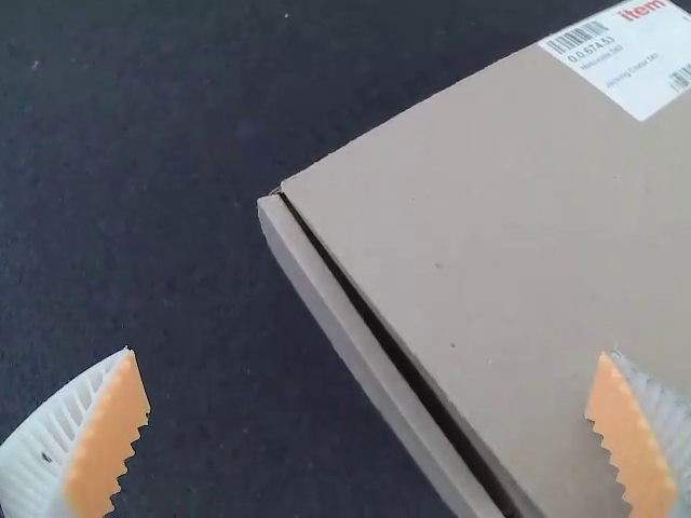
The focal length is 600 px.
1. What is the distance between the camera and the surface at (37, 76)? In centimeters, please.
~23.7 cm
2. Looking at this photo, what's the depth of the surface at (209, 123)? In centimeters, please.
~24.5 cm
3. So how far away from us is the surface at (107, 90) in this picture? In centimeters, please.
~24.1 cm
